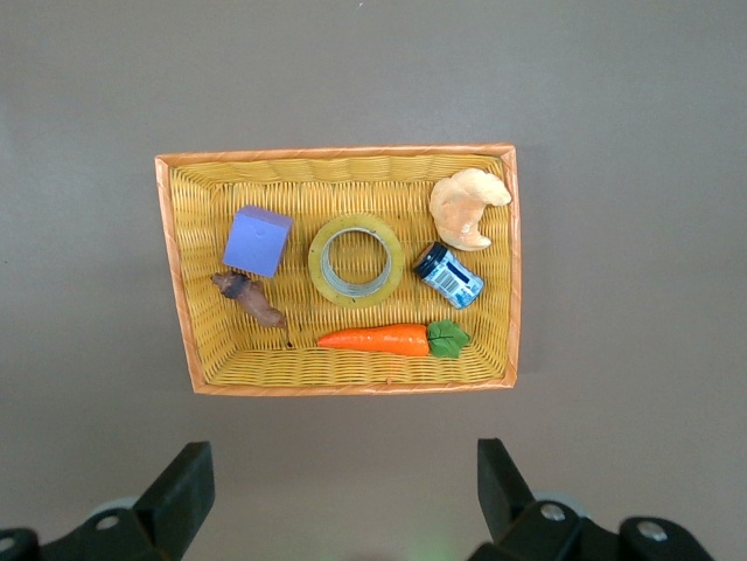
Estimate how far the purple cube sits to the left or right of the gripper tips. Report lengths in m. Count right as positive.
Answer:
-0.117
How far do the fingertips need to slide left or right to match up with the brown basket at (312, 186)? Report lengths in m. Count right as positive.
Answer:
-0.063
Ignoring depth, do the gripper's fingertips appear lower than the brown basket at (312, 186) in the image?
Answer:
yes
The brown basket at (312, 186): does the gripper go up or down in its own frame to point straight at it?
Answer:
up
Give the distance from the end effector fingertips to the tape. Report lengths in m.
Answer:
0.372
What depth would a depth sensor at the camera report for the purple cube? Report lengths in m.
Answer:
0.503
